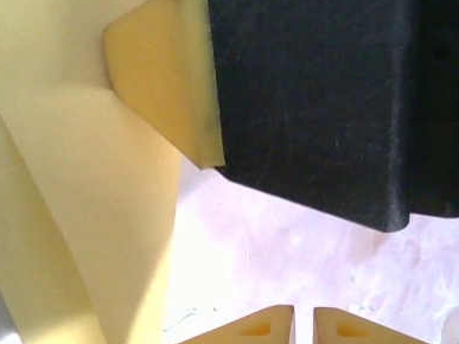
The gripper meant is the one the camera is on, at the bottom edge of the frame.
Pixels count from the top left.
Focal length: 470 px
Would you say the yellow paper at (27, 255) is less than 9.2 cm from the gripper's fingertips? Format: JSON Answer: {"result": true}
